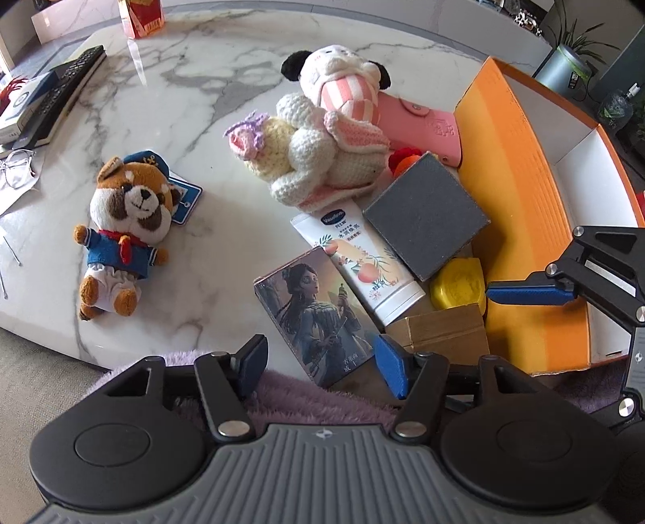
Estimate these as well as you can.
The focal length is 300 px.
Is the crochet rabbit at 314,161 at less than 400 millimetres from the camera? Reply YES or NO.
YES

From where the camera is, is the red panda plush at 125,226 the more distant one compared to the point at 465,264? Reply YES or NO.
NO

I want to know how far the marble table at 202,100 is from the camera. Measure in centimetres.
about 28.1 centimetres

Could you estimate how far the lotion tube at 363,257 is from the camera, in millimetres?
about 222 millimetres

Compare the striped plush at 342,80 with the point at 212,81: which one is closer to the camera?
the striped plush at 342,80

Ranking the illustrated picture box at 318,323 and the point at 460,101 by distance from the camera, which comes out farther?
the point at 460,101

